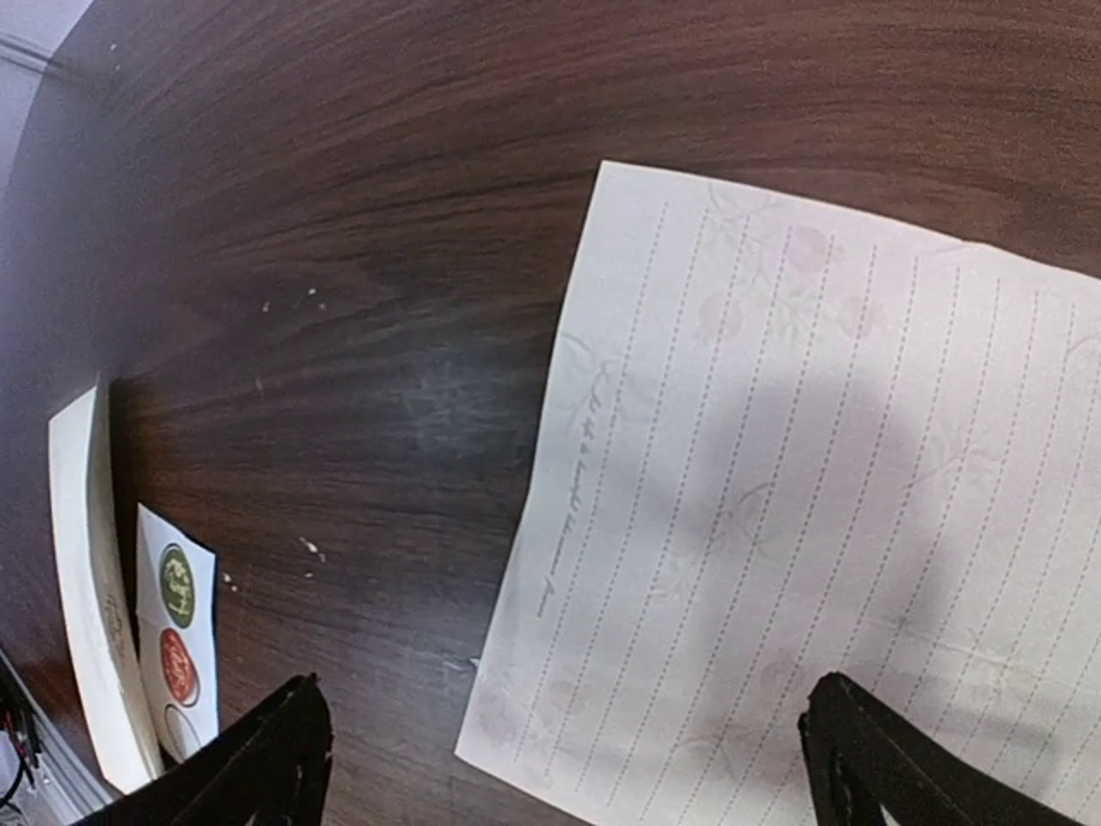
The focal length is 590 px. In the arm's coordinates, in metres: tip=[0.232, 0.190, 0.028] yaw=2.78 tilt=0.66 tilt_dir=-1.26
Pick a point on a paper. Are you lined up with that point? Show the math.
Paper: pixel (819, 451)
Where the gripper would land if lowered vertically: (611, 683)
Offset right in the image ≈ 0.040 m
Offset up in the image ≈ 0.046 m
Image right, in the arm's axes = (cos(yaw), sin(yaw)) = (cos(2.78), sin(2.78)) = (-0.935, 0.354)
Image up, in the arm's axes = (-sin(yaw), cos(yaw)) = (-0.354, -0.935)
Move = offset right * image right + offset up * image up = 0.040 * (-0.935, 0.354) + 0.046 * (-0.354, -0.935) = (-0.054, -0.029) m
Target = tip + move = (0.232, 0.190) + (-0.054, -0.029) = (0.178, 0.161) m
Distance to move = sqrt((-0.054)^2 + (-0.029)^2) = 0.061 m
Lined up (within 0.02 m)? 0.061 >= 0.02, so no
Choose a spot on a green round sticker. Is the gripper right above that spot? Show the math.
Green round sticker: pixel (178, 584)
Where the gripper would land if lowered vertically: (611, 683)
Offset right in the image ≈ -0.170 m
Offset up in the image ≈ -0.001 m
Image right, in the arm's axes = (cos(yaw), sin(yaw)) = (cos(2.78), sin(2.78)) = (-0.935, 0.354)
Image up, in the arm's axes = (-sin(yaw), cos(yaw)) = (-0.354, -0.935)
Move = offset right * image right + offset up * image up = -0.170 * (-0.935, 0.354) + (-0.001) * (-0.354, -0.935) = (0.159, -0.059) m
Target = tip + move = (0.232, 0.190) + (0.159, -0.059) = (0.391, 0.131) m
Distance to move = sqrt(0.159^2 + (-0.059)^2) = 0.170 m
Lined up (within 0.02 m)? 0.170 >= 0.02, so no
